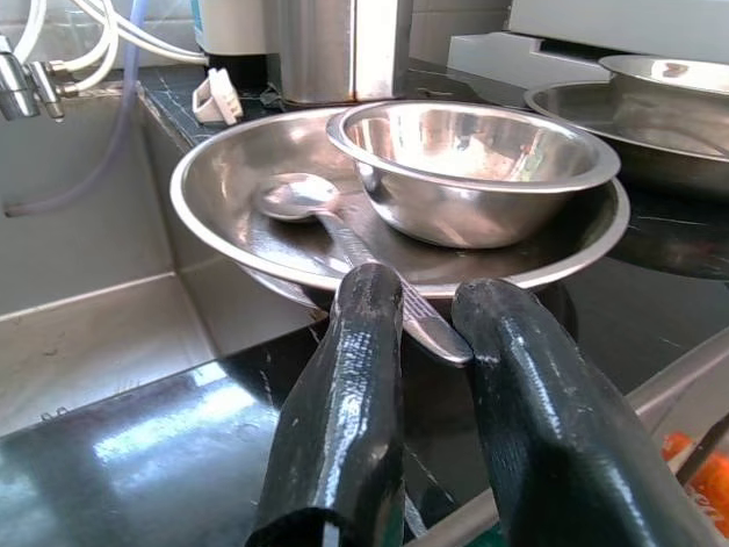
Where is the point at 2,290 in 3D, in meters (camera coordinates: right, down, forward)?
(-0.380, 0.018, 0.483)

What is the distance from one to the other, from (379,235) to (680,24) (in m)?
0.37

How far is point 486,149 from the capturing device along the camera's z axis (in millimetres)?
233

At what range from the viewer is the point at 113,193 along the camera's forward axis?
49.0cm

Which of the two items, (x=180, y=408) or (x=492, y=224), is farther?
(x=492, y=224)

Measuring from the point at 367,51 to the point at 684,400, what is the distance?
0.32 m

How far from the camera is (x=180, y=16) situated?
48.4cm

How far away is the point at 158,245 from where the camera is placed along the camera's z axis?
1.777ft

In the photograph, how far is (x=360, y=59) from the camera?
36.2 centimetres

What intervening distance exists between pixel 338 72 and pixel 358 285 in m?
0.31

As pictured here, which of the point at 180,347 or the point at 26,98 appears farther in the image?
the point at 180,347

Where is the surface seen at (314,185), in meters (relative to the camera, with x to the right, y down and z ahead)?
(-0.025, -0.044, 0.233)

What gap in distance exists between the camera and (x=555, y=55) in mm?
489

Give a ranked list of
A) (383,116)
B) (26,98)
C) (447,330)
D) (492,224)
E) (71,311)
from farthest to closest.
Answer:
1. (71,311)
2. (26,98)
3. (383,116)
4. (492,224)
5. (447,330)

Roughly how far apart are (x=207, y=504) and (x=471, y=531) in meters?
0.07

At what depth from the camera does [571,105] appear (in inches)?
13.39

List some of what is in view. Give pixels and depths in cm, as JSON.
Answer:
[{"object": "spoon", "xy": [339, 228], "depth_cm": 19.3}, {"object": "pan", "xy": [222, 218], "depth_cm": 20.0}]

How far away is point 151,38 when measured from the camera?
43.7 centimetres
